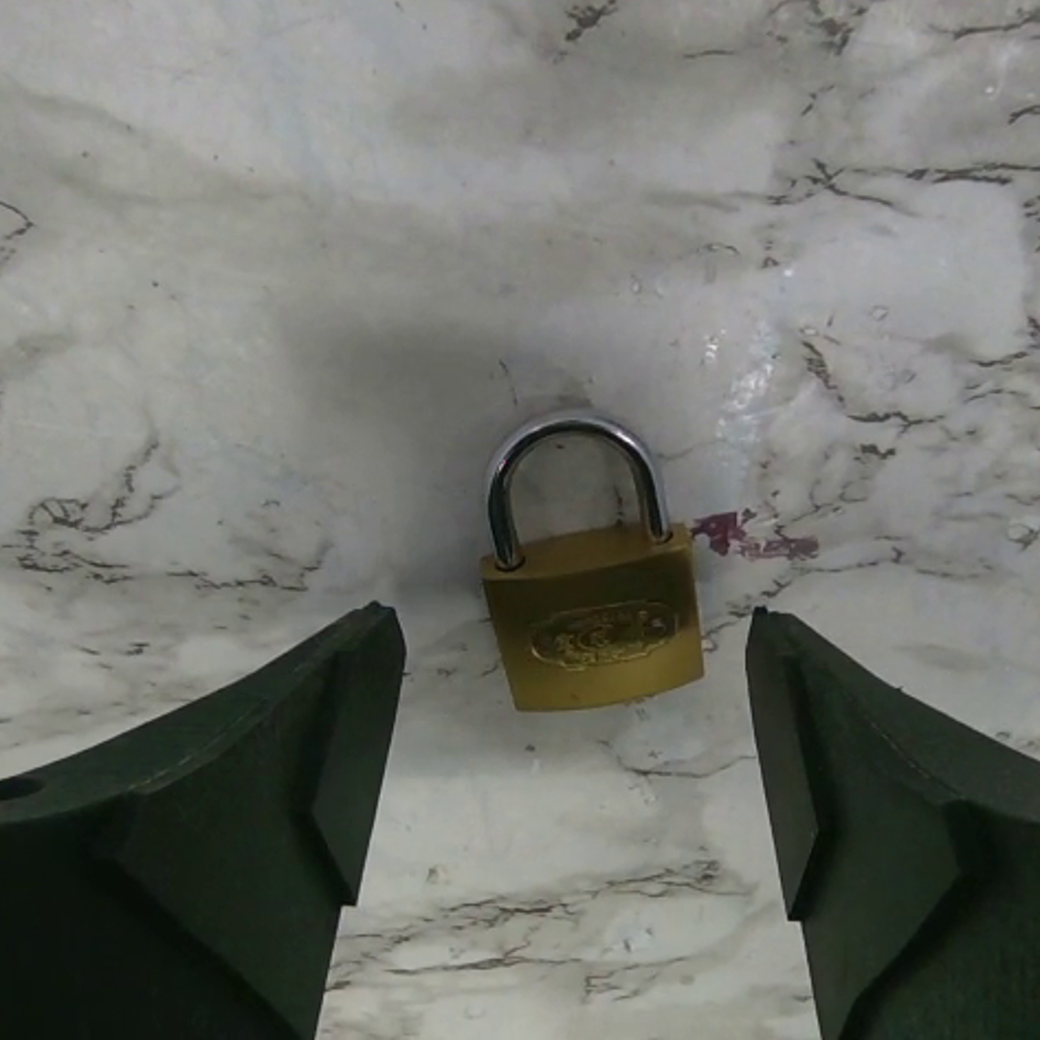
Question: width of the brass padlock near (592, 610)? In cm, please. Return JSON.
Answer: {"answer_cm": 4}

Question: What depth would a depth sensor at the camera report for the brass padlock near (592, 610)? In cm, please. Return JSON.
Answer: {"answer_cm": 15}

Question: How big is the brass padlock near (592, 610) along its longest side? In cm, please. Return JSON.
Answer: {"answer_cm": 5}

